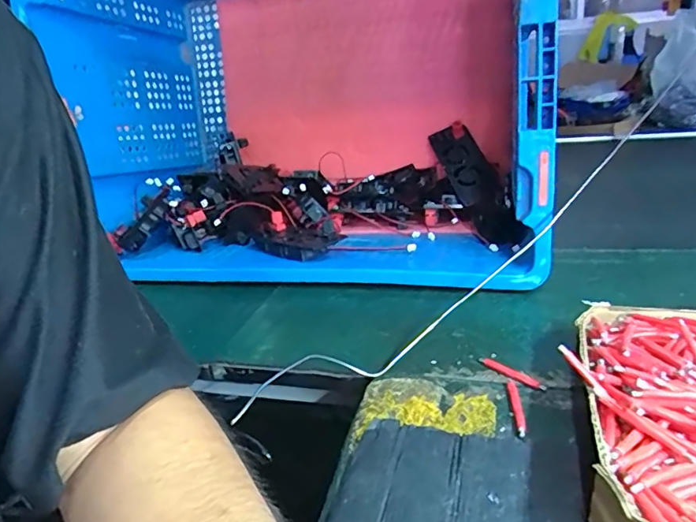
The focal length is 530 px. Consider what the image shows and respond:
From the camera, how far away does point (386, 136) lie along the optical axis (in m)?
0.815

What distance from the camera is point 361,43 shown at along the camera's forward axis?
2.599ft

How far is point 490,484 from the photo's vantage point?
304mm

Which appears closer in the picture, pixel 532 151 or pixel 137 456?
pixel 137 456

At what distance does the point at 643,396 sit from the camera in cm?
30.9

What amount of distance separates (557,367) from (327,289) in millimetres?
253

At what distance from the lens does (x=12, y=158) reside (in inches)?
8.65

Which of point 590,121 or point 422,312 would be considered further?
point 590,121

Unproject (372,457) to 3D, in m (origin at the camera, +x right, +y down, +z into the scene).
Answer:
(0.015, 0.123, 0.334)

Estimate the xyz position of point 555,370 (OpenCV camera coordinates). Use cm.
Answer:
(15.8, 8.3, 40.5)

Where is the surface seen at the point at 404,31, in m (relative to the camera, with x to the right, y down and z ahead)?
(0.080, -0.323, 0.751)

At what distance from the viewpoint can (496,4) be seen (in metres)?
0.709

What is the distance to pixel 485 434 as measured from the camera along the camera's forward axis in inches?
13.60

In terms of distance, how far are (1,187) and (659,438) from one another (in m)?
0.342

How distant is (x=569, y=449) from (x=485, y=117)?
54.5 centimetres

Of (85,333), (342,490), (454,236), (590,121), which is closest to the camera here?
(85,333)

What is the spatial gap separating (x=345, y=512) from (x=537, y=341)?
230 mm

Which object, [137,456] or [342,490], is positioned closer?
[137,456]

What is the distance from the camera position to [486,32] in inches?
28.61

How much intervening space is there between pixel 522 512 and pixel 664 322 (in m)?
0.187

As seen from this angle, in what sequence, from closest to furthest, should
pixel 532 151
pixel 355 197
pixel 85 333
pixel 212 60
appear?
pixel 85 333, pixel 532 151, pixel 355 197, pixel 212 60

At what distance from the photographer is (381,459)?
33.0 cm

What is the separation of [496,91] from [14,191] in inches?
26.49
